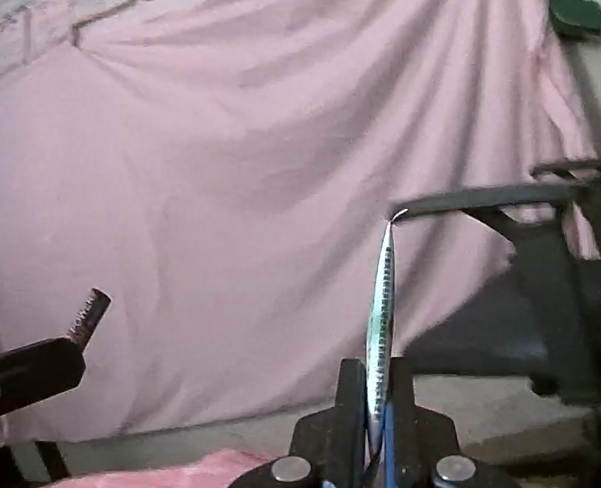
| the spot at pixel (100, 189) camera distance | 1262 millimeters. |
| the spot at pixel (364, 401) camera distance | 101 millimeters. |
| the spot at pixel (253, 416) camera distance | 1280 millimeters. |
